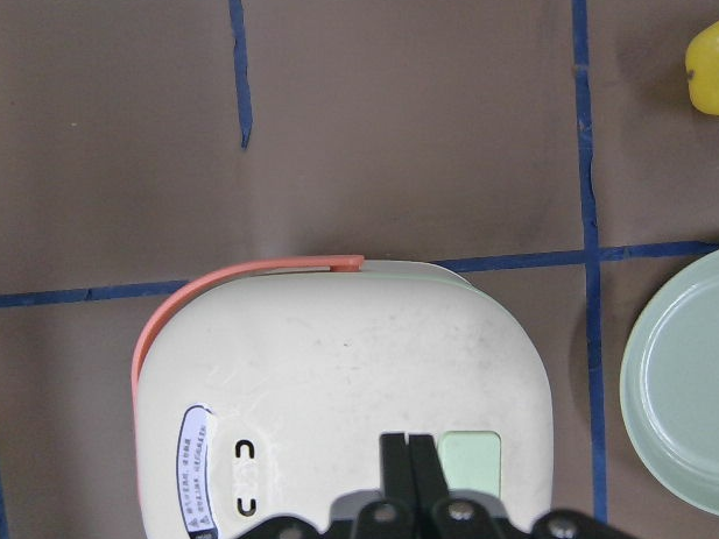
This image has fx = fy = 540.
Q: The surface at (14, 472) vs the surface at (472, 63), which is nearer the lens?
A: The surface at (472, 63).
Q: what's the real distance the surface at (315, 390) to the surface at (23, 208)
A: 32.9 cm.
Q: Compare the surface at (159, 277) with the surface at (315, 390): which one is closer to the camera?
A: The surface at (315, 390).
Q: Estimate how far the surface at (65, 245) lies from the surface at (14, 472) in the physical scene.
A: 19.6 cm.
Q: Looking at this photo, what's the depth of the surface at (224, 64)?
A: 40.0 cm.
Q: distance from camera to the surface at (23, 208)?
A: 42.5 cm.
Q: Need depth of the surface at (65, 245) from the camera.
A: 42.4 cm.
